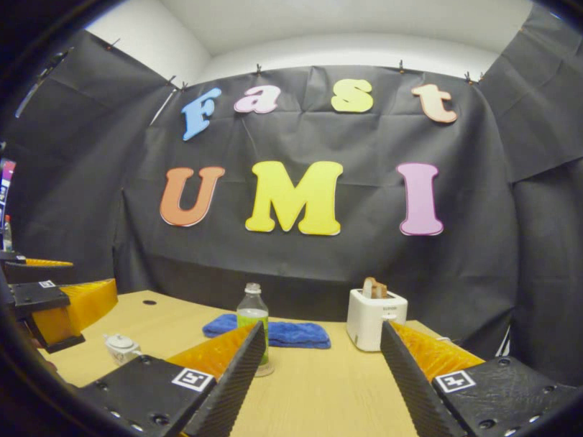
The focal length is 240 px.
**Question:** How far is point (394, 274) from where the picture was taken in millimetres? A rough figure will do. Number only.
**Answer:** 694

**Question:** I need to know: is point (451, 176) nearer the camera than point (187, 188) is?
**Answer:** yes

**Question:** Please report the distance between the lens and point (199, 155). Use millimetres. A rough figure will do. Number only.
**Answer:** 1030

**Question:** How far apart, point to point, are point (451, 176) and point (221, 115) in millimetres? A rough figure will do. Number only.
**Answer:** 1151

**Question:** Give an estimate of the distance between point (199, 155) and point (394, 274). Use millimetres. A rough figure will do. Number only.
**Answer:** 1036

**Question:** how far point (187, 188) from point (305, 178)
Use millimetres. A rough figure will do. Number only.
**Answer:** 554

**Question:** What is the depth value of point (305, 178) in millimetres? A rough figure will do. Number only.
**Answer:** 856

**Question:** Need depth of point (227, 165) from the camera. Use millimetres. A rough figure will do. Number only.
**Answer:** 967

